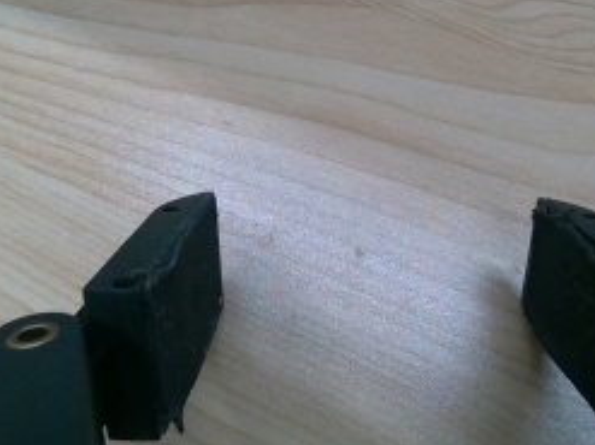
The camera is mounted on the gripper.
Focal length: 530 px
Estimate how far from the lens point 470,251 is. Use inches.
Close to 4.3 in.

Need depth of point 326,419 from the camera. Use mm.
Somewhere near 95 mm.

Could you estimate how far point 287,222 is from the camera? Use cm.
Roughly 11.5 cm from the viewpoint.

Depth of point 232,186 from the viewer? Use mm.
I'd say 120 mm.

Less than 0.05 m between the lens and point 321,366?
no

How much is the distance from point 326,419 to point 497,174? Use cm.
roughly 6.7 cm

